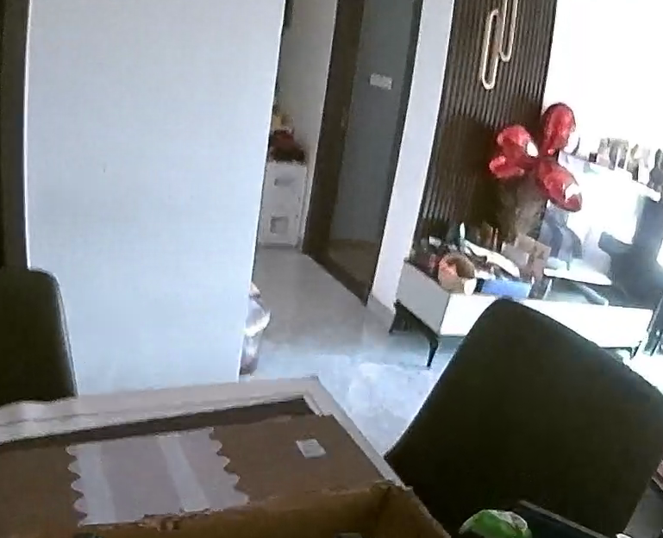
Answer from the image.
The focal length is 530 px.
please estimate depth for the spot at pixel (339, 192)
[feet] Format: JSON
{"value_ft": 12.2}
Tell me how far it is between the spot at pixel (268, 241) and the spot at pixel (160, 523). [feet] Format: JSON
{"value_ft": 11.6}
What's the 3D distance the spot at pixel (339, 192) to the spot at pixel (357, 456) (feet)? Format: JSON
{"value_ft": 10.6}
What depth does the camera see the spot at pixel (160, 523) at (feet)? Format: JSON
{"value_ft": 0.8}
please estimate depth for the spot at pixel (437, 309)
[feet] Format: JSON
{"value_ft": 7.9}
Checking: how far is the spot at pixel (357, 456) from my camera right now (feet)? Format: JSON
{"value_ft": 1.9}
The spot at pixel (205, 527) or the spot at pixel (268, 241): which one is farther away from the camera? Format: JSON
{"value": "spot at pixel (268, 241)"}
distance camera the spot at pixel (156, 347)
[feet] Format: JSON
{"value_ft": 4.6}
